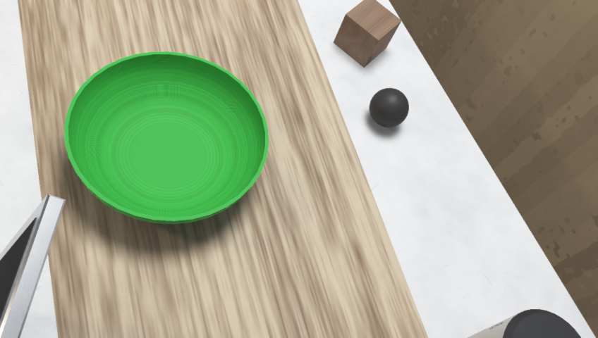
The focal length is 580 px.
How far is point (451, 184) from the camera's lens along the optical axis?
0.582m

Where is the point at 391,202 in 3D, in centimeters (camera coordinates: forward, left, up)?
(55.4, -8.8, -3.2)

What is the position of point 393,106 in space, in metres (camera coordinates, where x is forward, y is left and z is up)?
(0.564, -0.092, 0.061)

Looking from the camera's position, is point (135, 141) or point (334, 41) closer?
point (135, 141)

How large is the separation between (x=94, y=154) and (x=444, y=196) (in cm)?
33.0

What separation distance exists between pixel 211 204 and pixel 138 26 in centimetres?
21.6

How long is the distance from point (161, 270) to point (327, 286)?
5.51 inches

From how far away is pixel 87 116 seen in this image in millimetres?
492

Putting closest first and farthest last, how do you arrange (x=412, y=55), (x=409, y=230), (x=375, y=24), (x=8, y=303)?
(x=8, y=303) → (x=409, y=230) → (x=375, y=24) → (x=412, y=55)

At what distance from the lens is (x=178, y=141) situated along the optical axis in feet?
1.722

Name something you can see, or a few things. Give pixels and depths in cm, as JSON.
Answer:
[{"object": "ball", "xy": [388, 107], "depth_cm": 56.5}, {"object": "cube", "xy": [367, 31], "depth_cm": 59.4}, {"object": "bowl", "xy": [166, 137], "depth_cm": 52.4}]

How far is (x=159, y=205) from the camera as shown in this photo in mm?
486

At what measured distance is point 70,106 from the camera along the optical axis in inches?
18.44

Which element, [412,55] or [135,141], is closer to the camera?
[135,141]

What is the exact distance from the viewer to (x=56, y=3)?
1.873 feet

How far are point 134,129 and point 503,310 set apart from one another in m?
0.372

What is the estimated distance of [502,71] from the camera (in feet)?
2.950

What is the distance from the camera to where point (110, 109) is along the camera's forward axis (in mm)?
510
